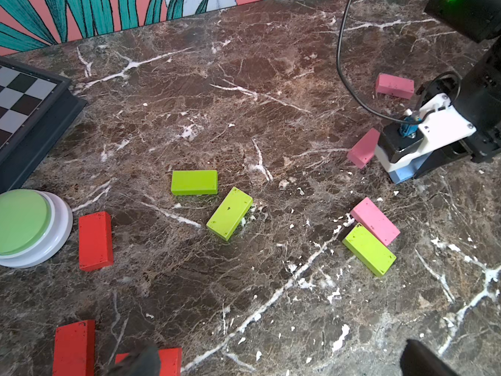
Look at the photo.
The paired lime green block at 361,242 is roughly 0.034 m across.
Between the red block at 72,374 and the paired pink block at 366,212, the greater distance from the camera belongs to the paired pink block.
